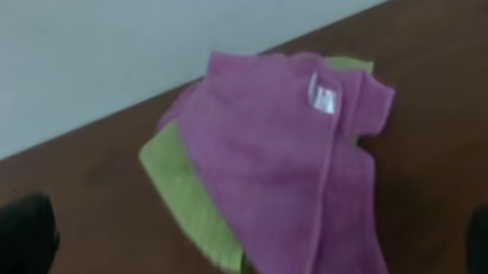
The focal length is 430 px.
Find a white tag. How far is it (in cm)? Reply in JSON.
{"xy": [322, 95], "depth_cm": 37.8}
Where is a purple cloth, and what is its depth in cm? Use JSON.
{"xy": [284, 169], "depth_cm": 32.4}
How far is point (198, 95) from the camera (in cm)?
40.0
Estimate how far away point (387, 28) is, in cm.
50.8
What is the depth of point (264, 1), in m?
0.517
